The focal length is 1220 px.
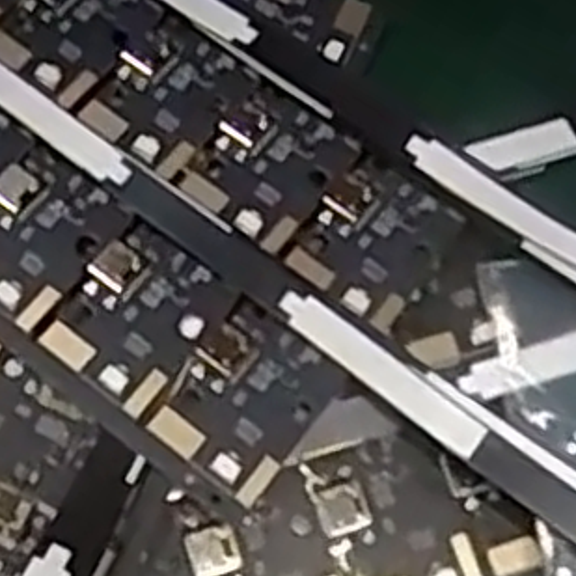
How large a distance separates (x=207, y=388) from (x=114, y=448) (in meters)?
0.02

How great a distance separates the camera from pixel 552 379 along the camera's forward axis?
209 mm

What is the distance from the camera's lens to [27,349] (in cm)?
19.5

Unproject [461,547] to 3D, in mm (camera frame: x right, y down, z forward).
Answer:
(28, 42, 203)

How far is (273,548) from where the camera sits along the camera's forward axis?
7.83 inches

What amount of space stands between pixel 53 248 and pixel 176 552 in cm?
5.3

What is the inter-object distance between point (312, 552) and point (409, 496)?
19 millimetres

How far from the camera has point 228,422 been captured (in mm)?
194

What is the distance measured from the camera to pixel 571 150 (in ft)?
0.73

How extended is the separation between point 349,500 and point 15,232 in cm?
7.0

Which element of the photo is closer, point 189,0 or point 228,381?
point 228,381

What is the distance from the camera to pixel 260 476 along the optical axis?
7.54 inches

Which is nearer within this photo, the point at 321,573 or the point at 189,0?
the point at 321,573

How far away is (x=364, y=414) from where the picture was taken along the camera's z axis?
203 mm

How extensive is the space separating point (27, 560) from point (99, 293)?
43 mm

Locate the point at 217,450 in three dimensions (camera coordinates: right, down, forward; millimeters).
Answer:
(-11, 25, 192)

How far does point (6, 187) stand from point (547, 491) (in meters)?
0.10

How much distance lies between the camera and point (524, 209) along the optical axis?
21.2cm

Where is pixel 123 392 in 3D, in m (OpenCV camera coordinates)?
(-0.026, 0.016, 0.193)

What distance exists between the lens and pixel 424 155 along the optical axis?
21.3 cm
